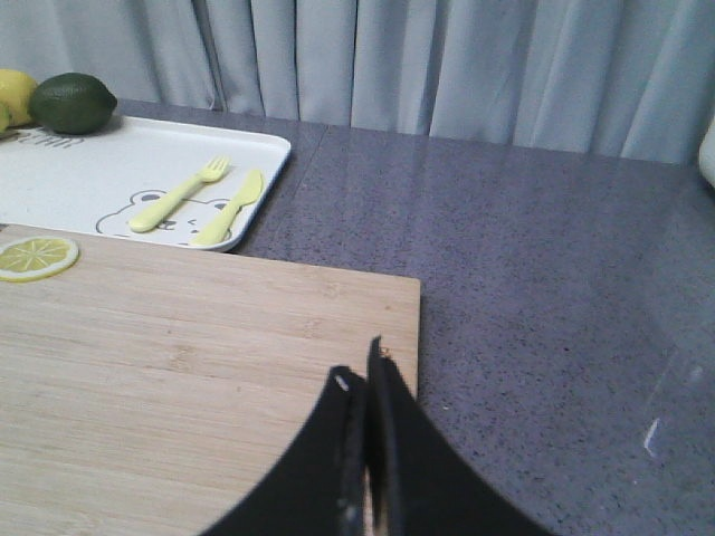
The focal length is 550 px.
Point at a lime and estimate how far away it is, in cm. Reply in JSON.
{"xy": [73, 103], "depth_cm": 60.5}
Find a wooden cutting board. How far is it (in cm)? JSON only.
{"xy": [164, 369], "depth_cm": 32.3}
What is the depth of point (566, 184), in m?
0.648
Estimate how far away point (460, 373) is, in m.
0.363
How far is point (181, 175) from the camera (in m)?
0.572
